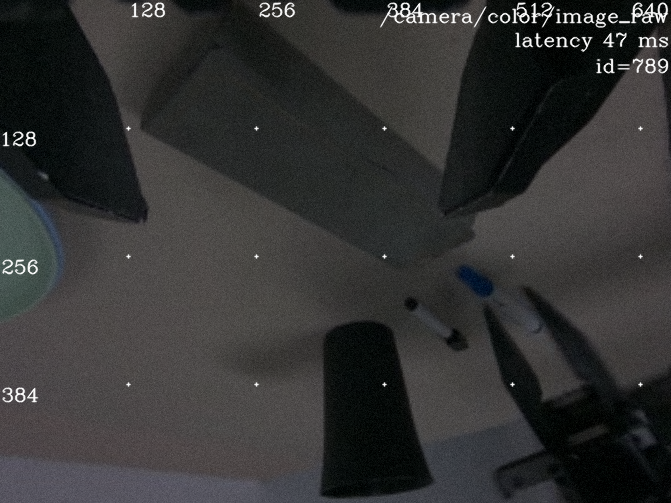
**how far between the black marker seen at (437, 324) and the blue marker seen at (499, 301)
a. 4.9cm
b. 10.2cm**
a.

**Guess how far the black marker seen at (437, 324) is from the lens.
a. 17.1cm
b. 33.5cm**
b.

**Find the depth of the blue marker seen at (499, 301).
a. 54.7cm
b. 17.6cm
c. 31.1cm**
c.

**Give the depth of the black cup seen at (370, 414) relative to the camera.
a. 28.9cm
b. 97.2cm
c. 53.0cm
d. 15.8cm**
a.

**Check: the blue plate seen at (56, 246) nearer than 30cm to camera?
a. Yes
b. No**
a.

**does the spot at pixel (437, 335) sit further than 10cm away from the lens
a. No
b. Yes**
b.

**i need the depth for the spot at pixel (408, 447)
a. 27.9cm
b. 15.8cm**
a.

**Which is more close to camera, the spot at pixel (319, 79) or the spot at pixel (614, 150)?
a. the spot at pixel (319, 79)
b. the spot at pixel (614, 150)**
a.

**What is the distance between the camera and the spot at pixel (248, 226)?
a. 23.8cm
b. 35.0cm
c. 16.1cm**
a.

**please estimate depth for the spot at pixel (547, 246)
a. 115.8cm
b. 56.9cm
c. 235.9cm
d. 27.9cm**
d.

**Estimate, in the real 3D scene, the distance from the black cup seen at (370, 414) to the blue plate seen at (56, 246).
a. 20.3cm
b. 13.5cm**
a.

